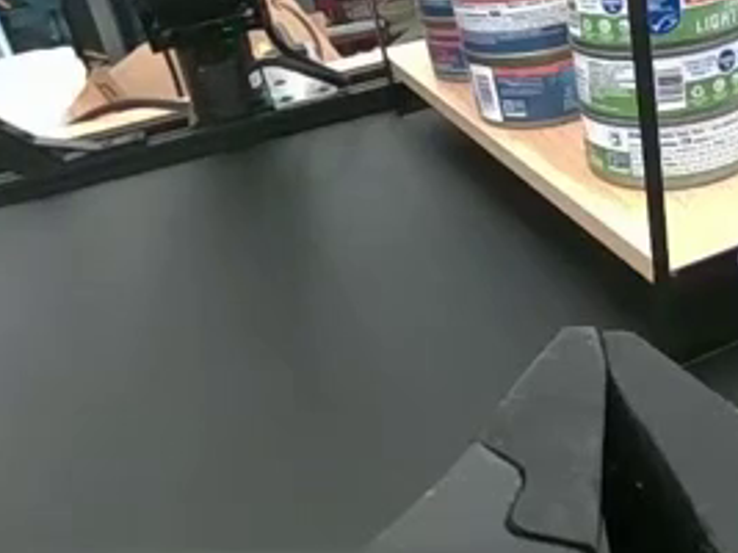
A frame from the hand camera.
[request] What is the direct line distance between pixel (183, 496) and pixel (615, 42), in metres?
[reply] Around 0.247 metres.
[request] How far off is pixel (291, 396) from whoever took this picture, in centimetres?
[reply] 39.7 centimetres or so.
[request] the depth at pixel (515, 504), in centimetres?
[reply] I'd say 6.4 centimetres.
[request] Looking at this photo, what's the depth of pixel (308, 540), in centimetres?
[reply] Estimated at 32.1 centimetres.
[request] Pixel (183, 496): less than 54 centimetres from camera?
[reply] Yes
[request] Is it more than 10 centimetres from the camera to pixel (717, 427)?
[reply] No
